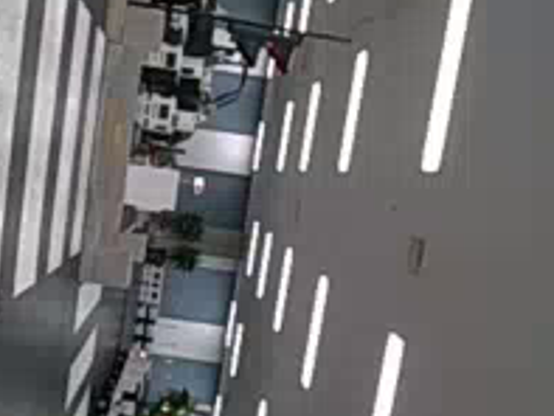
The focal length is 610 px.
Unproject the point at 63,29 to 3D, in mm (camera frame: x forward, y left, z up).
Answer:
(4320, 1547, 1295)

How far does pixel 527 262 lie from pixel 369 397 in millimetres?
2130

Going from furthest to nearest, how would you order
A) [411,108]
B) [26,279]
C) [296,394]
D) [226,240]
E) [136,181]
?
[226,240]
[136,181]
[296,394]
[411,108]
[26,279]

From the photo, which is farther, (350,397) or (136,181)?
(136,181)

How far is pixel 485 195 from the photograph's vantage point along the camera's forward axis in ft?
11.756

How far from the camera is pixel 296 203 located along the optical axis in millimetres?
9068

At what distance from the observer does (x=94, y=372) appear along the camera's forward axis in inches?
337.64

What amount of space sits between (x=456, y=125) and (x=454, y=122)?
0.147 ft

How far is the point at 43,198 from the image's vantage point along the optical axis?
435.6 cm

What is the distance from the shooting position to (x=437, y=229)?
4.141 metres

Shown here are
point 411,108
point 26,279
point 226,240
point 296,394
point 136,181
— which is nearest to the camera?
point 26,279

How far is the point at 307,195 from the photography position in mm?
8355

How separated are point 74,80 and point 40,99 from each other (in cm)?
104.5

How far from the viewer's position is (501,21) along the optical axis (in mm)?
3792

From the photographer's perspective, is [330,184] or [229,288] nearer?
[330,184]

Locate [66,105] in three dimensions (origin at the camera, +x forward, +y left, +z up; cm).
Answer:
(475.4, 168.9, 82.6)

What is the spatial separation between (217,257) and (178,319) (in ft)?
5.729

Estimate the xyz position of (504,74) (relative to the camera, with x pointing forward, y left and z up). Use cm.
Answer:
(361.5, -122.0, 72.2)

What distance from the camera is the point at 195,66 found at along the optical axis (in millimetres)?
9973

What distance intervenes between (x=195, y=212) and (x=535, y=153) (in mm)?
11284

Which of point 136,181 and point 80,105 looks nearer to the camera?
point 80,105

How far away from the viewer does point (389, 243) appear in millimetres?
4960

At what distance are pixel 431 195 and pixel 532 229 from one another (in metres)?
1.284
